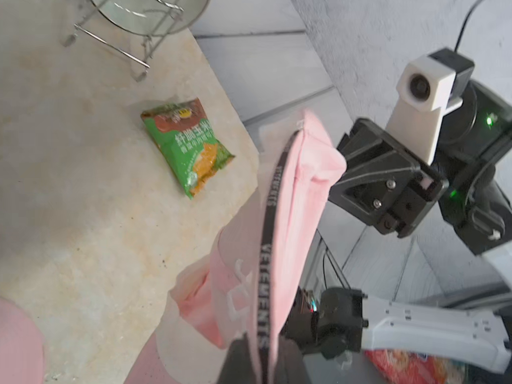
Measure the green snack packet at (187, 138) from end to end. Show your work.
True span: about 12.9 cm
Edges: (166, 104), (211, 176)
Span in pixels = sqrt((211 - 166)^2 + (176 - 104)^2) = 85 px
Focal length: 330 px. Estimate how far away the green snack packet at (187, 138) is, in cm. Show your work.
Distance = focal length * true span / span in pixels = 330 * 12.9 / 85 = 50.1 cm
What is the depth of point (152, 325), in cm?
40.1
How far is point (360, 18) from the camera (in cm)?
66.2
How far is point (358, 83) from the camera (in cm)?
70.4
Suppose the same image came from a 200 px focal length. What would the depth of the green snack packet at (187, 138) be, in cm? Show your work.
Distance = focal length * true span / span in pixels = 200 * 12.9 / 85 = 30.4 cm
